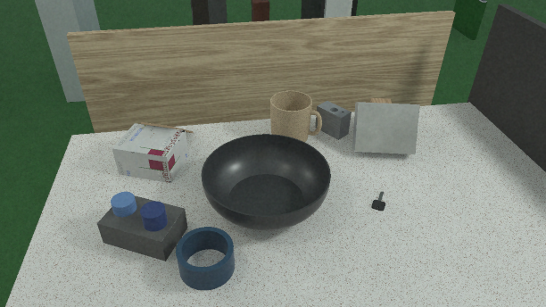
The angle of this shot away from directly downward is 53 degrees.
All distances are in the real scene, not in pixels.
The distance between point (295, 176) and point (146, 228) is 32.7 centimetres.
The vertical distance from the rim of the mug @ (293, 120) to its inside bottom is 9.5 centimetres.
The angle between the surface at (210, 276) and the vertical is 0 degrees.
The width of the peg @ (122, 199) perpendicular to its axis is 4.1 centimetres.
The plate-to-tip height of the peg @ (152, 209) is 3.2 centimetres.
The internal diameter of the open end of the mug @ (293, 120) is 9.1 centimetres.
